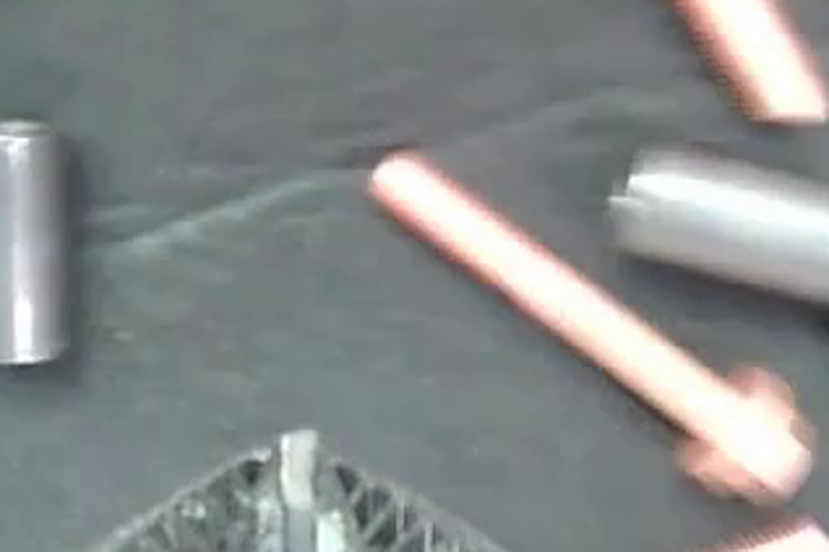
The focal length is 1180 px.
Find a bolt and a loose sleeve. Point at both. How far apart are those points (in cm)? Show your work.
Bolt: at (587, 321), depth: about 17.0 cm
Loose sleeve: at (11, 240), depth: about 16.9 cm
Offset across the image: about 8.3 cm
Depth offset = 17.0 - 16.9 = 0.1 cm
Straight-line distance = sqrt(offset across the image^2 + depth offset^2) = sqrt(8.3^2 + 0.1^2) = 8.3 cm
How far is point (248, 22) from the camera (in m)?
0.159
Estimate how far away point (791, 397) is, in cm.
18.1
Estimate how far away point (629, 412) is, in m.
0.183
